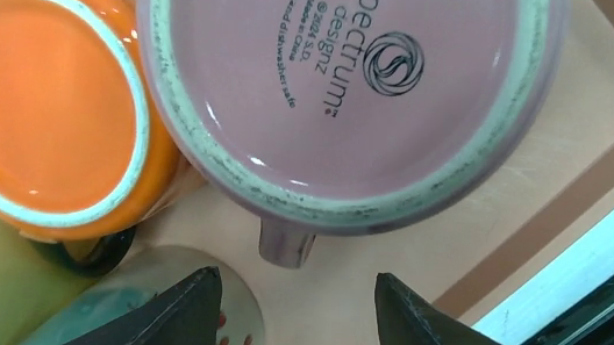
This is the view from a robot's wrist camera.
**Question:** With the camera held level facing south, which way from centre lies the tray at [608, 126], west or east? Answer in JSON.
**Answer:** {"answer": "west"}

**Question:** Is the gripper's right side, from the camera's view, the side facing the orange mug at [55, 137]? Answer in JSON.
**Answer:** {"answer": "no"}

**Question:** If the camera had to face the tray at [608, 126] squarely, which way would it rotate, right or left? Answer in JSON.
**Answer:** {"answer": "right"}

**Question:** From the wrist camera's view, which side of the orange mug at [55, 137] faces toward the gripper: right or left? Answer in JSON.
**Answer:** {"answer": "right"}

